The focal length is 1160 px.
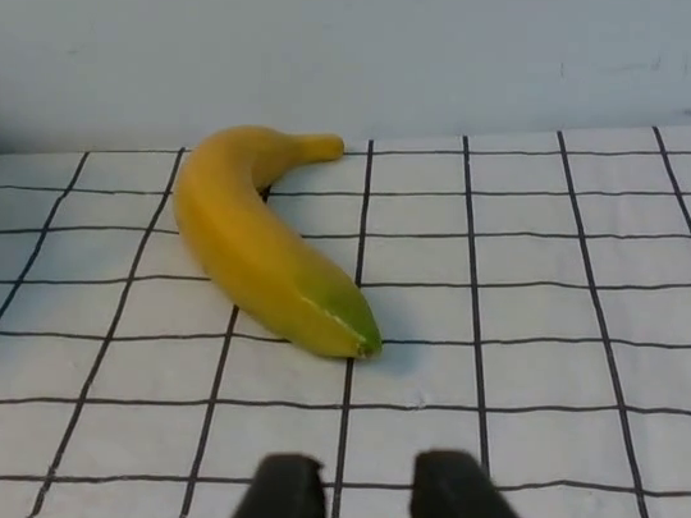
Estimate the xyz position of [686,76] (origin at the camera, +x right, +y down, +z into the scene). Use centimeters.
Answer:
(16.2, -8.7, 55.5)

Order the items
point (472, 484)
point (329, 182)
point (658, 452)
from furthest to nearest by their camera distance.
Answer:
point (329, 182) → point (658, 452) → point (472, 484)

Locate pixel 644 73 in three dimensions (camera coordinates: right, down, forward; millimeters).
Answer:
(142, -89, 555)

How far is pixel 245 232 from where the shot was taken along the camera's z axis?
445mm

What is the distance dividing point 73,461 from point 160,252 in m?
0.127

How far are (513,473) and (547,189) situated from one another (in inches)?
7.28

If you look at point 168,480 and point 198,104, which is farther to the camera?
point 198,104

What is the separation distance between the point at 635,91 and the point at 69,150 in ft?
0.919

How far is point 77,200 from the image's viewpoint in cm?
53.2

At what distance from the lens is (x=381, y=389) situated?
40.6 cm

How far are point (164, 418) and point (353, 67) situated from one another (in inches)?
8.90

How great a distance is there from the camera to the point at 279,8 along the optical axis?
542 millimetres

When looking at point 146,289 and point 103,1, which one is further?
point 103,1

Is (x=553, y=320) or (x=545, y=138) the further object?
(x=545, y=138)

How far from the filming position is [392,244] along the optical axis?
0.487 metres

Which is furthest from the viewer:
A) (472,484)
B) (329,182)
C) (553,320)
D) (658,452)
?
(329,182)

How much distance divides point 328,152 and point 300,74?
4.1cm

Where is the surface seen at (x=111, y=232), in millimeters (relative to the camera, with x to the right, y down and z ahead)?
(-102, -12, 505)

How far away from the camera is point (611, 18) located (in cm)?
54.1

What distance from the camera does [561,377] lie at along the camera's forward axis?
0.407 metres

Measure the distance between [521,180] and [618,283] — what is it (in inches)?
3.56

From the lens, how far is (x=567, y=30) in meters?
0.545

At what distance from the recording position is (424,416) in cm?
39.3
